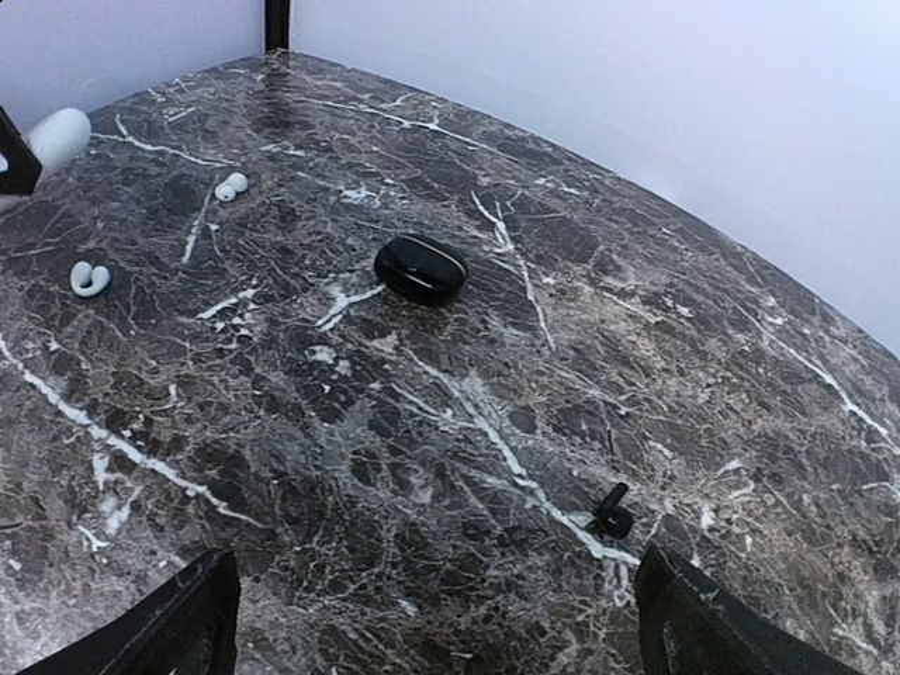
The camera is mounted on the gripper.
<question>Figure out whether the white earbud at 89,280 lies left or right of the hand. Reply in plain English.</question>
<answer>To line up with the white earbud at 89,280, the gripper must shift left.</answer>
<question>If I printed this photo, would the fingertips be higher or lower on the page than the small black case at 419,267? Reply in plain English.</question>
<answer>The fingertips are lower in the photo.</answer>
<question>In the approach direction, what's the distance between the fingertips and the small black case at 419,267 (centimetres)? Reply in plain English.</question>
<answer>Along where the gripper points, the separation between its tips and the small black case at 419,267 is 20.5 cm.</answer>
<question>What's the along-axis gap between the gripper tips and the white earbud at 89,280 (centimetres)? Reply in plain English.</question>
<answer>The fingertips would come level with the white earbud at 89,280 after a forward move of 18.3 cm.</answer>
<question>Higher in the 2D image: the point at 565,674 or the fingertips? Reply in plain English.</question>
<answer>In the 2D image, the fingertips appear higher than the point at 565,674.</answer>
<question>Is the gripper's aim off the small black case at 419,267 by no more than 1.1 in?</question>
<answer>Yes</answer>
